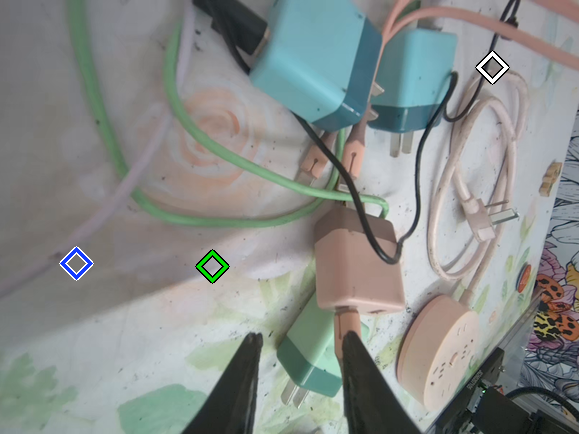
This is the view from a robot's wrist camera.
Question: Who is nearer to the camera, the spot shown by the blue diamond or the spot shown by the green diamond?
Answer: In the depth comparison of the spot shown by the blue diamond and the spot shown by the green diamond, the closer one is the spot shown by the blue diamond.

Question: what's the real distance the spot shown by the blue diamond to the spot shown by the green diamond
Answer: Going straight from the spot shown by the blue diamond to the spot shown by the green diamond covers 48 millimetres.

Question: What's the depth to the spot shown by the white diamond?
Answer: The z-distance from the camera to the spot shown by the white diamond is 203 millimetres.

